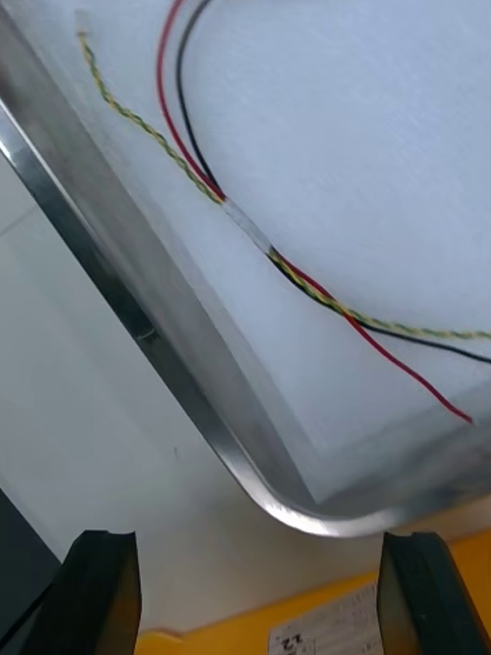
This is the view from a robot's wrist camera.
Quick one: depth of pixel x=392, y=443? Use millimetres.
216 mm
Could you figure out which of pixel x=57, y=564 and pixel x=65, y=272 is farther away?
Pixel x=57, y=564
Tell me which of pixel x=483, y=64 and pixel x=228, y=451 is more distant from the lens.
Pixel x=228, y=451
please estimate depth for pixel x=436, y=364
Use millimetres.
203 mm
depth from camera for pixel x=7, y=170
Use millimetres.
219 mm
